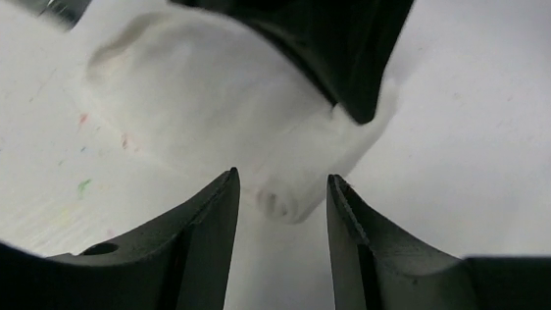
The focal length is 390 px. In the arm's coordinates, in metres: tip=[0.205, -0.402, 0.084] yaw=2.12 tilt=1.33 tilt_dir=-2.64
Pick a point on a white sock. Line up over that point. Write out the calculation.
White sock: pixel (181, 94)
Where the gripper would land: (263, 221)
Offset right in the image ≈ -0.052 m
Offset up in the image ≈ 0.073 m
Image right, in the arm's axes = (cos(yaw), sin(yaw)) = (cos(2.12), sin(2.12)) = (-0.522, 0.853)
Image up, in the arm's axes = (-sin(yaw), cos(yaw)) = (-0.853, -0.522)
Move = offset right × image right + offset up × image up = -0.052 × (-0.522, 0.853) + 0.073 × (-0.853, -0.522) = (-0.035, -0.082) m
Goal = tip + move = (0.205, -0.402) + (-0.035, -0.082) = (0.170, -0.484) m
Distance to move = √((-0.035)² + (-0.082)²) = 0.089 m
Lined up before moving (within 0.02 m)? 0.089 ≥ 0.02, so no
